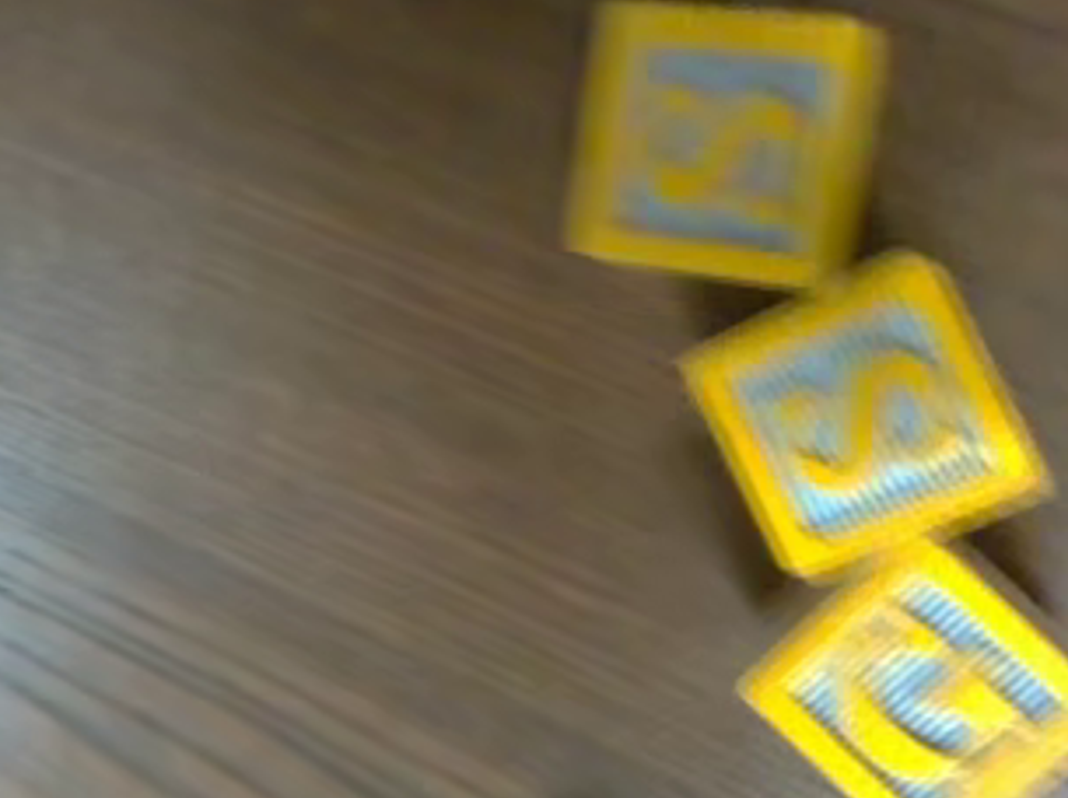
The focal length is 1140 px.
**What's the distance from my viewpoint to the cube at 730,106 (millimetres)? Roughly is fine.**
133 mm

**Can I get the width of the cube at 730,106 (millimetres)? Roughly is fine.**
34 mm

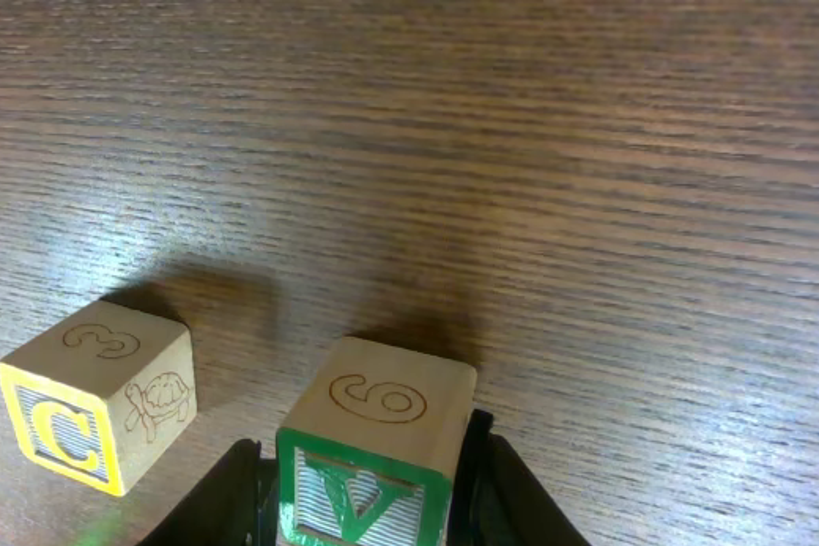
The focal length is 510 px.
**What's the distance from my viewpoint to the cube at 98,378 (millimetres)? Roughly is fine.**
106 mm

